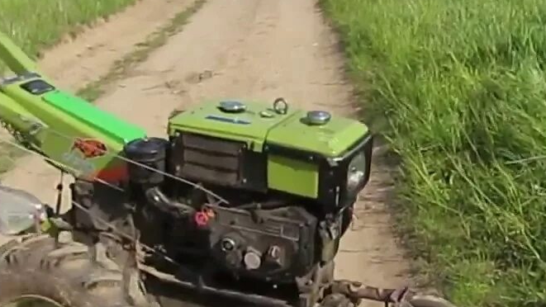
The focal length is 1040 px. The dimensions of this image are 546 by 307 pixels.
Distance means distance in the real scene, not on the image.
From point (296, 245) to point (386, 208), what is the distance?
94.3 inches

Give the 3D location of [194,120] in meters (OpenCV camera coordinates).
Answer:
(-0.30, -0.13, 4.08)

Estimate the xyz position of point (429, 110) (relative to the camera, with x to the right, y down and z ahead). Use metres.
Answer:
(1.09, -0.30, 7.19)

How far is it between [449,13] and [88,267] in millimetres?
7717

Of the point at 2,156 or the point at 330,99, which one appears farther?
the point at 330,99

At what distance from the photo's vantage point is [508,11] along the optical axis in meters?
9.95

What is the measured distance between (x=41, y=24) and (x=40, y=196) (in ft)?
25.0

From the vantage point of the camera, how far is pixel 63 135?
4260mm

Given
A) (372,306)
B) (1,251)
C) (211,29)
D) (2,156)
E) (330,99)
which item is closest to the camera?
(1,251)

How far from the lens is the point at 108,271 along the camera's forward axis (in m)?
3.84

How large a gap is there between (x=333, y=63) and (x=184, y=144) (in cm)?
762

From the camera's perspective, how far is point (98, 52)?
1369 centimetres

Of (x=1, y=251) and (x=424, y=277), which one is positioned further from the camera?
(x=424, y=277)

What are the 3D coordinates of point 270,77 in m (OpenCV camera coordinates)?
(-0.02, -0.81, 11.15)

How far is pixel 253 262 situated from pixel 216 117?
58cm

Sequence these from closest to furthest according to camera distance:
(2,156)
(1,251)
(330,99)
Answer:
(1,251) < (2,156) < (330,99)

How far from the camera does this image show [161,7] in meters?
20.2

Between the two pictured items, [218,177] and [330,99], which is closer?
[218,177]

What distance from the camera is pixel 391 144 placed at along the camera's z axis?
7.19 meters

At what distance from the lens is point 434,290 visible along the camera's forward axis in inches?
194

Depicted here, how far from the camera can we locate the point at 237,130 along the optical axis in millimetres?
3948

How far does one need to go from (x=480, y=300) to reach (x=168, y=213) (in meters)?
1.48

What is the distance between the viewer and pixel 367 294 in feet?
13.6
